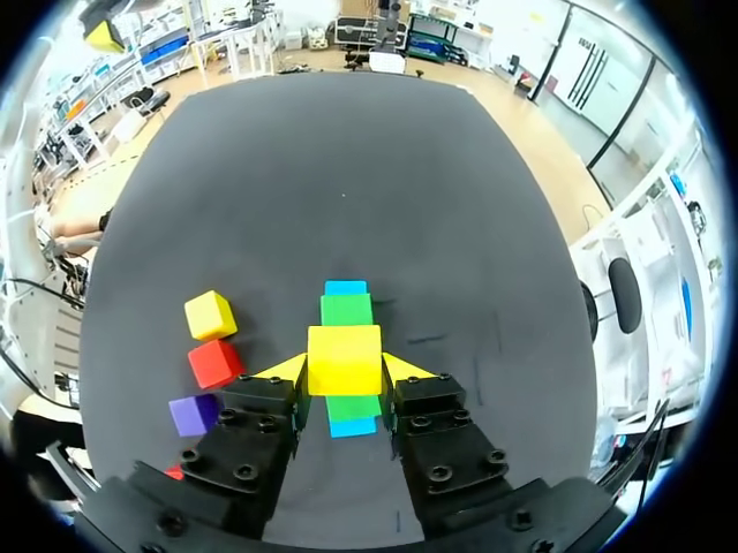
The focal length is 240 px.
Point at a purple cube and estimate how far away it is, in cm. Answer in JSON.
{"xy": [193, 414], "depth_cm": 12.5}
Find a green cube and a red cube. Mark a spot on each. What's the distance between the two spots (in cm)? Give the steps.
Green cube: pixel (339, 310), depth ≈ 14.0 cm
Red cube: pixel (216, 363), depth ≈ 14.5 cm
Offset in the image plane ≈ 10.0 cm
Depth offset = 14.5 − 14.0 = 0.5 cm
Total distance = √(offset in the image plane² + depth offset²) = √(10.0² + 0.5²) = 10.0 cm
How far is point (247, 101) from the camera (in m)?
0.330
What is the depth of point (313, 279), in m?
0.209
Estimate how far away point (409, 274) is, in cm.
21.7
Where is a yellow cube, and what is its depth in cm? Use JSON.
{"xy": [344, 354], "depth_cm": 9.6}
